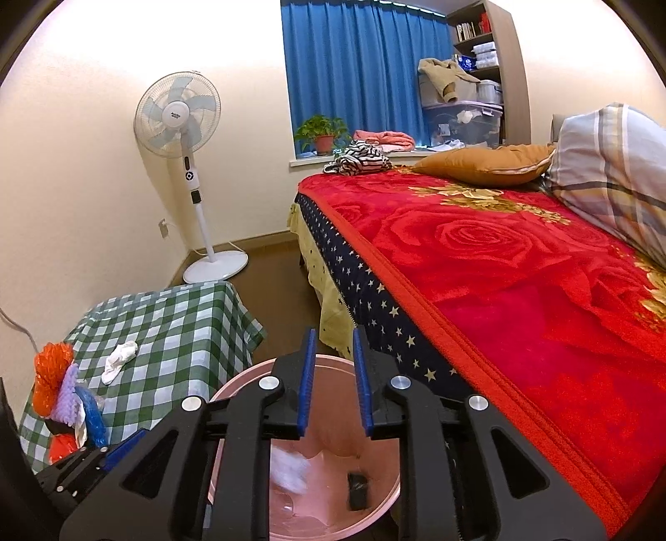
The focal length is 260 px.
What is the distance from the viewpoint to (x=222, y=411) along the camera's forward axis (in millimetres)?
68

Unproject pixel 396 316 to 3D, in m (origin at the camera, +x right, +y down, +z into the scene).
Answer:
(0.062, 0.042, 0.243)

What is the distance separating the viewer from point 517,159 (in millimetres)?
570

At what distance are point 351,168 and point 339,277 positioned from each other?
1.833 feet

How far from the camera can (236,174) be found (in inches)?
52.79

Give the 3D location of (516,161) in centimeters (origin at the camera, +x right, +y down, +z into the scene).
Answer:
(54.8, -33.3, 56.3)

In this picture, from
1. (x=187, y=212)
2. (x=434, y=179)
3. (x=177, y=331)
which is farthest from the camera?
(x=187, y=212)

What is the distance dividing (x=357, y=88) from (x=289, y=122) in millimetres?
985

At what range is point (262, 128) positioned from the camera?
1.265 m

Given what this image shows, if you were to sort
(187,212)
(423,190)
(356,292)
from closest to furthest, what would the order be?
(356,292) → (423,190) → (187,212)

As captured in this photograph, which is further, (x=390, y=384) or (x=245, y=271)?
(x=245, y=271)

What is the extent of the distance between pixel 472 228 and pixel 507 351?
0.729 feet

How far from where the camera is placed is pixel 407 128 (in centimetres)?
203.1

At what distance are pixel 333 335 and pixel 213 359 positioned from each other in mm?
227

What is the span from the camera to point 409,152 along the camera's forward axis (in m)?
1.523

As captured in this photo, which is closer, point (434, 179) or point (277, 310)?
point (434, 179)

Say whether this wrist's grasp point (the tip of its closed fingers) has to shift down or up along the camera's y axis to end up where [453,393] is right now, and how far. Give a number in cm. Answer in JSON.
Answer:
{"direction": "down", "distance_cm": 5.1}

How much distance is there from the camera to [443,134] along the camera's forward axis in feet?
6.217

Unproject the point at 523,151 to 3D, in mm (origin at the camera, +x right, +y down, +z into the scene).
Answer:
(624, -400, 591)

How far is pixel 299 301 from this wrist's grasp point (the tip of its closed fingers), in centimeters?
98.2

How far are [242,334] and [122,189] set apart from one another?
0.845 meters

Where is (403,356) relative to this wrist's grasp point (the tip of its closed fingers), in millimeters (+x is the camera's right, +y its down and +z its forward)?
(66, 42, 98)

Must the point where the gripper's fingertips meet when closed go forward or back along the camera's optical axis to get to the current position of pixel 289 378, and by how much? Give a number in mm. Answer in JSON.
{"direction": "back", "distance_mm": 46}

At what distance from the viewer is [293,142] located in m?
1.363

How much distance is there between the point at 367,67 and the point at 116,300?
238.1cm

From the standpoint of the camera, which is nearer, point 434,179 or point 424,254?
point 424,254

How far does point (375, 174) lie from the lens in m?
0.844
